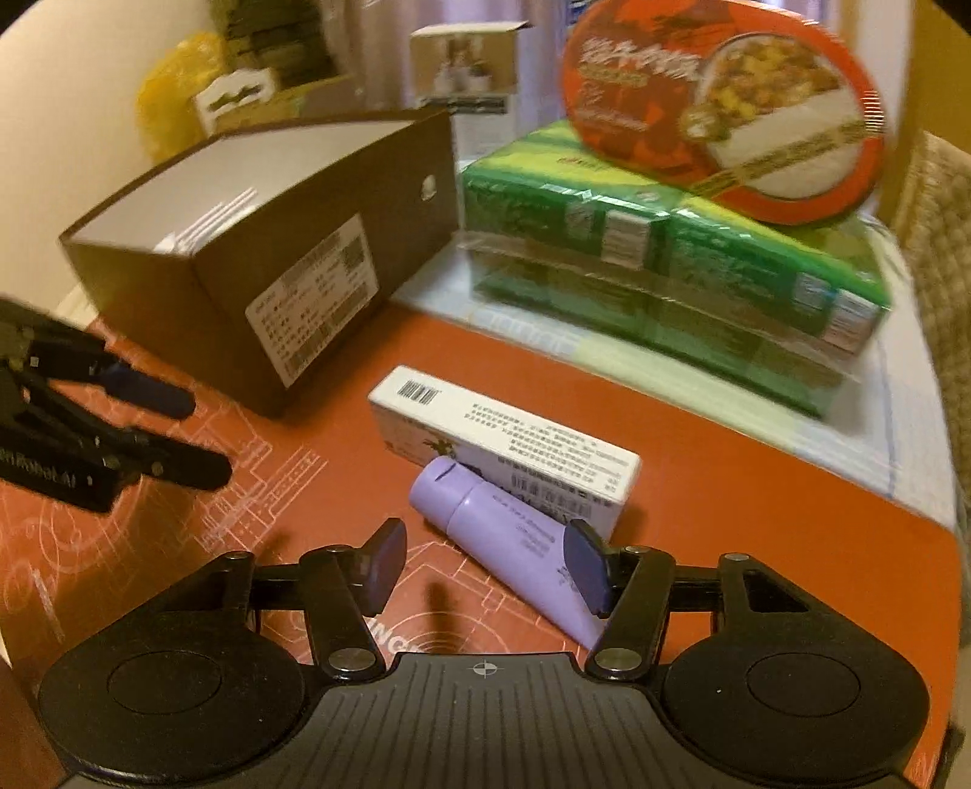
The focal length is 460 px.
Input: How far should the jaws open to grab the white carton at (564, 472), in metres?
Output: 0.034 m
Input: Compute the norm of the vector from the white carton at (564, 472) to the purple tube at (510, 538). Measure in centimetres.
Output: 3.4 cm
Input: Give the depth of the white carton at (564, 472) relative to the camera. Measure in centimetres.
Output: 17.9 cm
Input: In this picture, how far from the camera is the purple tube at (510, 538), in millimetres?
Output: 177 mm
